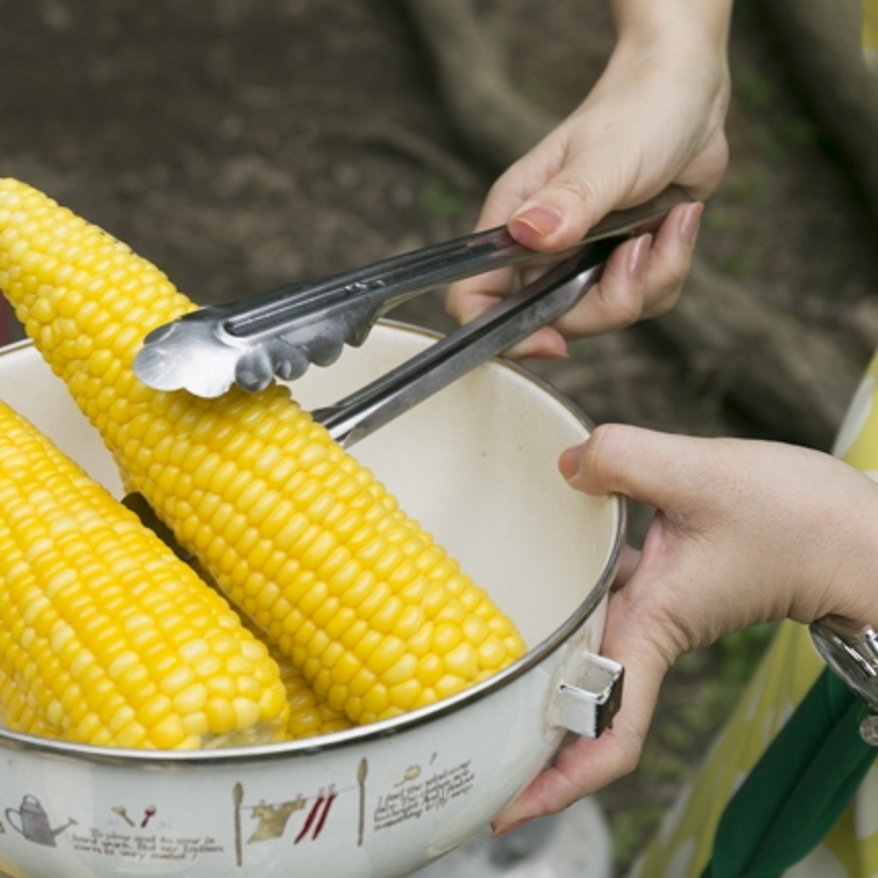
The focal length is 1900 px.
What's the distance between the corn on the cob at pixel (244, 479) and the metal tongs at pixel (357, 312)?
around 2 inches
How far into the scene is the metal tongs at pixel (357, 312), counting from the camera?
around 21 inches
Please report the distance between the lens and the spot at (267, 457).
around 21 inches
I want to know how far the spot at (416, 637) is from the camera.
around 20 inches
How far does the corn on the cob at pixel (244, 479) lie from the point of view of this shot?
around 21 inches
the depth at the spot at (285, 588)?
around 21 inches
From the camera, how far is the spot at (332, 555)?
around 21 inches
